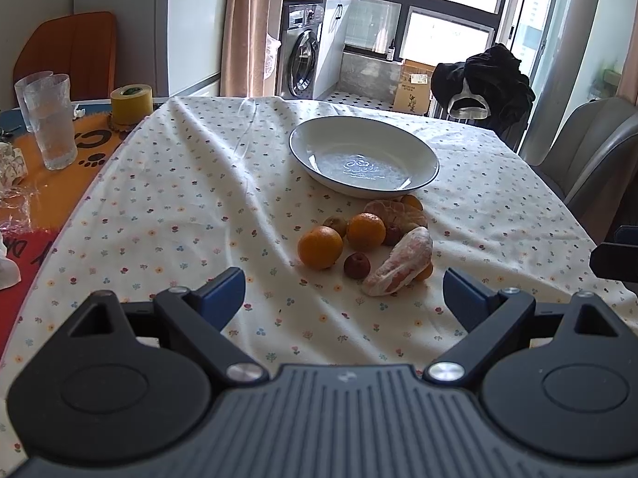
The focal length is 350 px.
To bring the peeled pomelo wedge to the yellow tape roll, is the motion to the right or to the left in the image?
Left.
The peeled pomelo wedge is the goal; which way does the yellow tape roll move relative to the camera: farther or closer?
Closer.
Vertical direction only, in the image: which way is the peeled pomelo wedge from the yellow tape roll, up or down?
Down.
